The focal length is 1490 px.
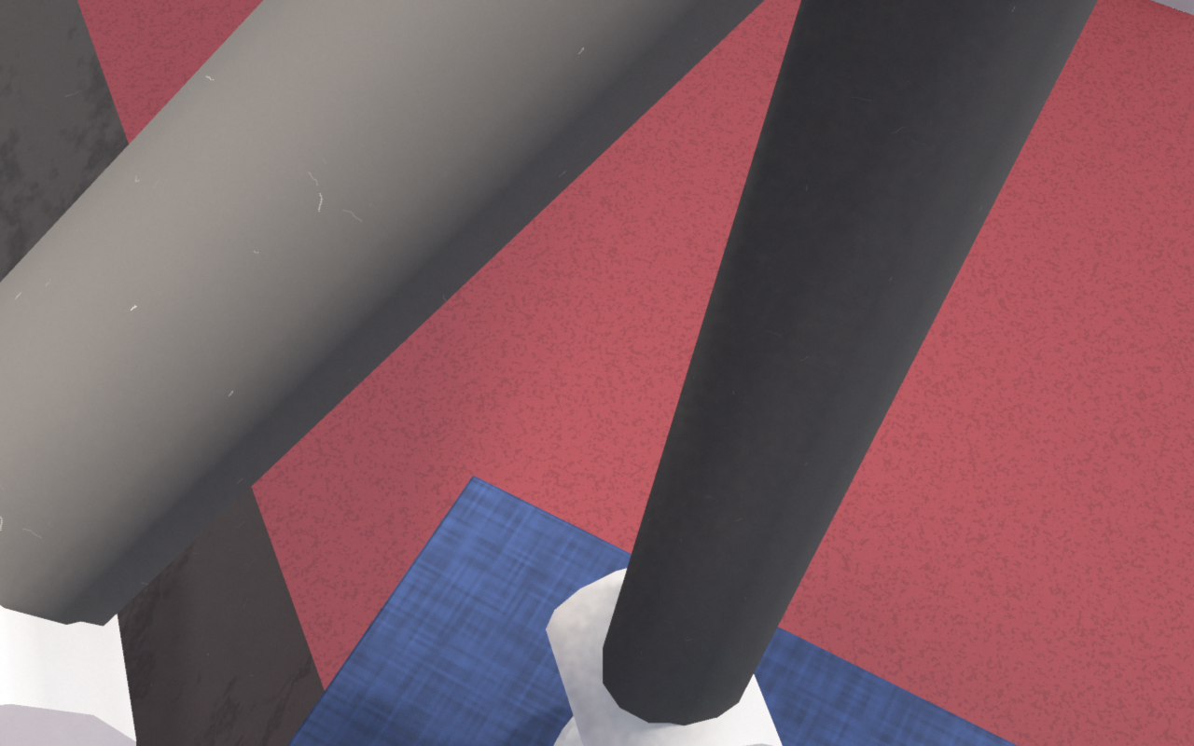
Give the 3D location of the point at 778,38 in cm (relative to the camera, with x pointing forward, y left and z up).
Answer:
(231.8, -28.2, 51.9)

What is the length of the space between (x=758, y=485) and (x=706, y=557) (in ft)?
0.156

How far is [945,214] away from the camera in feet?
1.088

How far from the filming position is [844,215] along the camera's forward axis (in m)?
0.334

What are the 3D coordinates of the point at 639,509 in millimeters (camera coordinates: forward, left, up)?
(1853, -53, -169)

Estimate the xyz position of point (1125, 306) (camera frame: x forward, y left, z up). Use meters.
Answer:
(2.040, -0.722, 0.091)

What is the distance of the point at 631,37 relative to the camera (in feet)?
0.746

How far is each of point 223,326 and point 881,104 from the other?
0.475ft

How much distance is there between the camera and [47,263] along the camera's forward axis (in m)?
0.251

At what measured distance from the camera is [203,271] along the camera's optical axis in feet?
0.779

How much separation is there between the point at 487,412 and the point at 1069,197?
90.2cm

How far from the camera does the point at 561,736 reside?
71.1 cm

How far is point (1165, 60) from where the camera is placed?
2305mm

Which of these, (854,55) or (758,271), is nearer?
(854,55)

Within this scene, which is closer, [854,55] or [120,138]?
[854,55]

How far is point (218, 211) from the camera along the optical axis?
0.235m

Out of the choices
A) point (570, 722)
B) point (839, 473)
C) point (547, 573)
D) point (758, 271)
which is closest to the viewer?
point (758, 271)

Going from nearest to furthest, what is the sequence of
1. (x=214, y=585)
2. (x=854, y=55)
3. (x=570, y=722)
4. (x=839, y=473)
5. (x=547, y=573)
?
(x=854, y=55) < (x=839, y=473) < (x=570, y=722) < (x=547, y=573) < (x=214, y=585)

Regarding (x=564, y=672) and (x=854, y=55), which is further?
(x=564, y=672)

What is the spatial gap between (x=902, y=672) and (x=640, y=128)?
901 mm

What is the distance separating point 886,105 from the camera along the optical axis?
307 millimetres

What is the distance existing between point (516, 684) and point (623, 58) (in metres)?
0.570

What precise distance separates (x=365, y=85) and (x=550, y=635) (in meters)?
0.417
